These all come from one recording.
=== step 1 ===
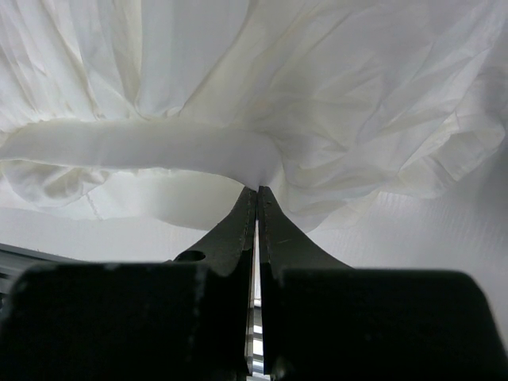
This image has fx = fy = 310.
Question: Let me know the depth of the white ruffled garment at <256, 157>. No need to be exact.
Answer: 19 cm.

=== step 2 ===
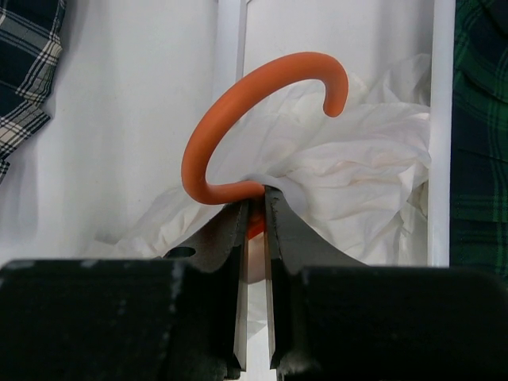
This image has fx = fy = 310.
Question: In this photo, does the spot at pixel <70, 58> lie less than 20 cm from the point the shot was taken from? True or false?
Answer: False.

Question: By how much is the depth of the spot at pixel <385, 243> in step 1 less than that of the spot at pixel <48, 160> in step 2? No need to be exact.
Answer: 14 cm.

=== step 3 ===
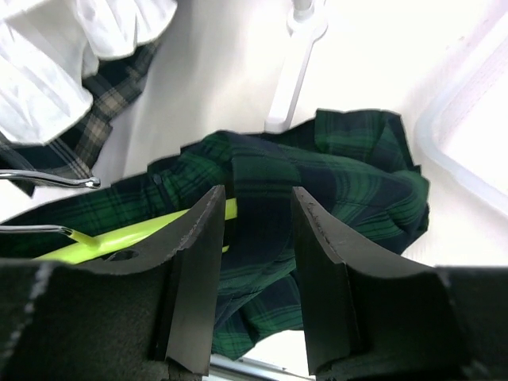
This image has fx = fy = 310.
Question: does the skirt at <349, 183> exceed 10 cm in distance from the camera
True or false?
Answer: True.

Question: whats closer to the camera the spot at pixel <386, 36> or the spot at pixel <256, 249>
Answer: The spot at pixel <256, 249>.

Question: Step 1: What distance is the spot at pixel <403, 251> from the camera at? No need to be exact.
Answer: 25 cm.

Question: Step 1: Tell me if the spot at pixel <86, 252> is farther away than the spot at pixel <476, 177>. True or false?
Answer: True.

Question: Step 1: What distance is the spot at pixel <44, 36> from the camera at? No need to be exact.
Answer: 19 cm.

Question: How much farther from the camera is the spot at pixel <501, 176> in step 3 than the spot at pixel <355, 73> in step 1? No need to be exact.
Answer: 19 cm.

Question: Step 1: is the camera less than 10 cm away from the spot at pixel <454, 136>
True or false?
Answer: False.

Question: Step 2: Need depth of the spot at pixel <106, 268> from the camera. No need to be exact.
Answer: 4 cm.

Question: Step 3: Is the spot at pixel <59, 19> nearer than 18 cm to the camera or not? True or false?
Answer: False.

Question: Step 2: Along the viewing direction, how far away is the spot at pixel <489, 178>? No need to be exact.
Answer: 22 cm.

